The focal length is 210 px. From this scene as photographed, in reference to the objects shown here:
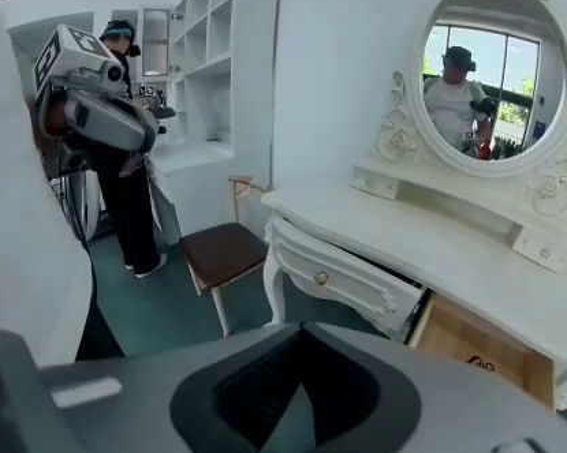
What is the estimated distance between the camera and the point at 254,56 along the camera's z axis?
910 mm

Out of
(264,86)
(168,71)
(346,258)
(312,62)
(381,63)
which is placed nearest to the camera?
(346,258)

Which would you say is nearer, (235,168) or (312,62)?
(312,62)

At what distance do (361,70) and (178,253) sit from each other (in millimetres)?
1727

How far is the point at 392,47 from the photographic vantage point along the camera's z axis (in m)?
0.56

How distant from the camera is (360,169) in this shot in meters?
0.69

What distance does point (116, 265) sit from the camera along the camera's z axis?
145.3cm

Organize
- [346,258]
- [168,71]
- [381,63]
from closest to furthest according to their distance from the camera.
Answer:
[346,258]
[381,63]
[168,71]

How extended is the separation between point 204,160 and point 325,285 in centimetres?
91.2

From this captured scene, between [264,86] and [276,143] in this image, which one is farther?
[276,143]

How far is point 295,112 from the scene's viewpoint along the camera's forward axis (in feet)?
3.36

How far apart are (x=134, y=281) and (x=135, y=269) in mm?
94

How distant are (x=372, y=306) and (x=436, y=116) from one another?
663mm

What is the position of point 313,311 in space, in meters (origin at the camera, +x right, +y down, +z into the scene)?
(0.177, 0.520, 1.188)

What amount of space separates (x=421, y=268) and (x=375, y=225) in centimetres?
17.0

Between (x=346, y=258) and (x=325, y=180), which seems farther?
(x=325, y=180)

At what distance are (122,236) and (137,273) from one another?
293 mm

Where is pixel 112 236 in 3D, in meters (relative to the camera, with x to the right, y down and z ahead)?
(-1.711, 0.097, 1.779)

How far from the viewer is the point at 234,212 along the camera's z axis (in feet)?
4.01

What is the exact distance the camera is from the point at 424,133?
574 mm

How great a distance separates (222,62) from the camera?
94.7 cm

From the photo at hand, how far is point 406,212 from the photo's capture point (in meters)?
0.58

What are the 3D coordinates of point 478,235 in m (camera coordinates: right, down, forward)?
(0.588, 0.026, 0.469)
